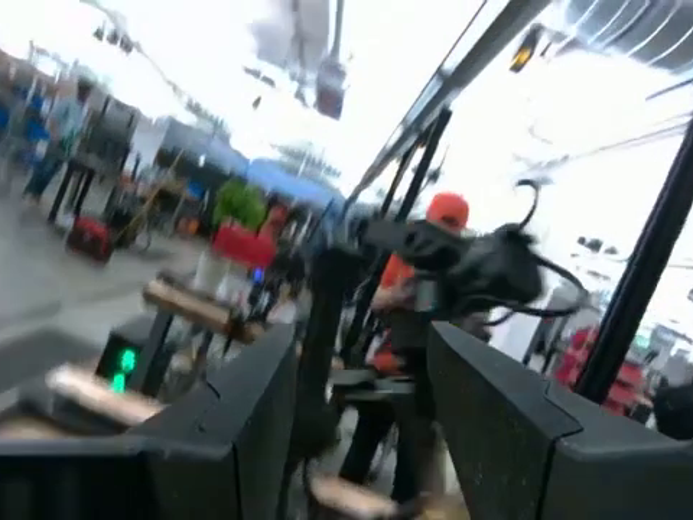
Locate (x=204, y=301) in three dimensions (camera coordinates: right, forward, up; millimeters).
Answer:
(-565, 1829, -163)

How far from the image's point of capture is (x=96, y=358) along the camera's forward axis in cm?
286.5

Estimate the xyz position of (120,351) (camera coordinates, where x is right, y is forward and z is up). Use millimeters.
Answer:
(-1068, 2147, -433)

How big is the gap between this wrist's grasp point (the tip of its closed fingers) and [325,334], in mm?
593

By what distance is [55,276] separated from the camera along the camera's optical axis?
13.033 ft

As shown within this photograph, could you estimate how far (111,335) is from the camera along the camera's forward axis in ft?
7.09

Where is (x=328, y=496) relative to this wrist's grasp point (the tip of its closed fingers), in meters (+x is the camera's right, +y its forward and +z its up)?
(-0.035, 0.642, -0.363)

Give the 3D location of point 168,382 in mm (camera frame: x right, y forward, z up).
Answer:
(-926, 2370, -632)

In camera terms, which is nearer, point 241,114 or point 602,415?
point 602,415

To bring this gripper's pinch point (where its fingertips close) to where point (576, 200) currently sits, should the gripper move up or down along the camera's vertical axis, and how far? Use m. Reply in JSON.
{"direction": "up", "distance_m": 0.600}

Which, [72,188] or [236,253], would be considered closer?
[236,253]

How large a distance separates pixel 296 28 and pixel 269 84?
3.194 ft

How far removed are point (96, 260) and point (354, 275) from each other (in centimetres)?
508.5

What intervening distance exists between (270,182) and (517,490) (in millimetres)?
5518

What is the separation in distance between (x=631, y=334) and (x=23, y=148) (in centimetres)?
630.7

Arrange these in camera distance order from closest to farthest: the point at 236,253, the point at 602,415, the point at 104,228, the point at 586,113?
the point at 602,415 < the point at 236,253 < the point at 586,113 < the point at 104,228

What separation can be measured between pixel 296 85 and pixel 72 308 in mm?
3318

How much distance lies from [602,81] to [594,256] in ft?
5.79

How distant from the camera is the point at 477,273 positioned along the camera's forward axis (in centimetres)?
44.2

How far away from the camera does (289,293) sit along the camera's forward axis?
6.985ft

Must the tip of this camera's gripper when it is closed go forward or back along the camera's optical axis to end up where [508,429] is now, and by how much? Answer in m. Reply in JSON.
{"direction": "back", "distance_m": 0.039}

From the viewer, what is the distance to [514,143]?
4.58 meters

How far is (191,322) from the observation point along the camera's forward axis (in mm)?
1691

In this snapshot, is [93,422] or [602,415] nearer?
[602,415]

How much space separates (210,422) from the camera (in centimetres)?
6.0

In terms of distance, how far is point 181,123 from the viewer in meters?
5.34

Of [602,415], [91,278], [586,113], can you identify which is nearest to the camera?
[602,415]
